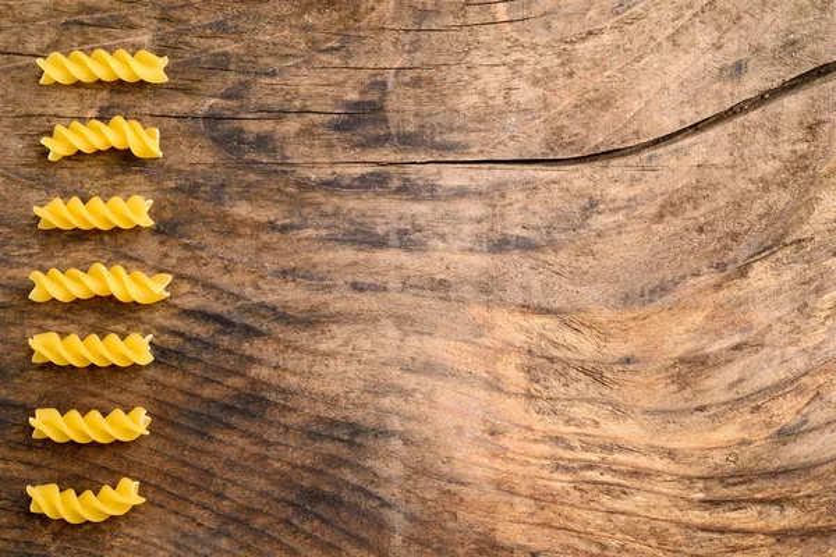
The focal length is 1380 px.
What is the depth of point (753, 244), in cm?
41.8
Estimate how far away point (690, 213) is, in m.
0.421
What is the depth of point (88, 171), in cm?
43.2
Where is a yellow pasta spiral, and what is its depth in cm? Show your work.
Position in the image: (99, 284)
Edges: (32, 281), (167, 284)
Size in pixels = √((167 - 32)² + (284 - 281)²) = 135 px
Actual size ≈ 4.1 cm
Depth = focal length · actual size / size in pixels = 1380 · 4.1 / 135 = 41.9 cm
